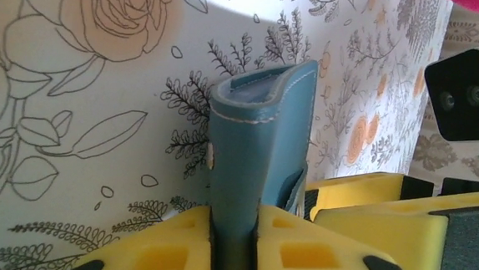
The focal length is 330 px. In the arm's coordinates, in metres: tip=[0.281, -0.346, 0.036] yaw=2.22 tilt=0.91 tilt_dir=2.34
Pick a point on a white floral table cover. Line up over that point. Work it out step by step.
White floral table cover: at (83, 69)
Going straight down, the gripper lands at: (183, 197)
Error right in the image ≈ -0.026 m
Error up in the image ≈ 0.049 m
Image right, in the arm's axes = (cos(yaw), sin(yaw)) = (cos(2.22), sin(2.22)) = (-0.605, 0.797)
Image up, in the arm's axes = (-sin(yaw), cos(yaw)) = (-0.797, -0.605)
Move = error right · image right + error up · image up = -0.026 · (-0.605, 0.797) + 0.049 · (-0.797, -0.605) = (-0.023, -0.050) m
Goal = tip + move = (0.281, -0.346) + (-0.023, -0.050) = (0.258, -0.396) m
Length of the move = √((-0.023)² + (-0.050)²) = 0.055 m
Lined up to begin with (within 0.02 m)? 0.055 ≥ 0.02, so no
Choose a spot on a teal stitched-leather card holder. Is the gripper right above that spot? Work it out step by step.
Teal stitched-leather card holder: at (261, 129)
Going straight down, the gripper lands at: (183, 197)
Error right in the image ≈ -0.006 m, ignoring height (the point only appears right of the landing spot because of the viewpoint)
Error up in the image ≈ 0.036 m
Image right, in the arm's axes = (cos(yaw), sin(yaw)) = (cos(2.22), sin(2.22)) = (-0.605, 0.797)
Image up, in the arm's axes = (-sin(yaw), cos(yaw)) = (-0.797, -0.605)
Move = error right · image right + error up · image up = -0.006 · (-0.605, 0.797) + 0.036 · (-0.797, -0.605) = (-0.025, -0.027) m
Goal = tip + move = (0.281, -0.346) + (-0.025, -0.027) = (0.256, -0.373) m
Length of the move = √((-0.025)² + (-0.027)²) = 0.037 m
Lined up (within 0.02 m)? 0.037 ≥ 0.02, so no
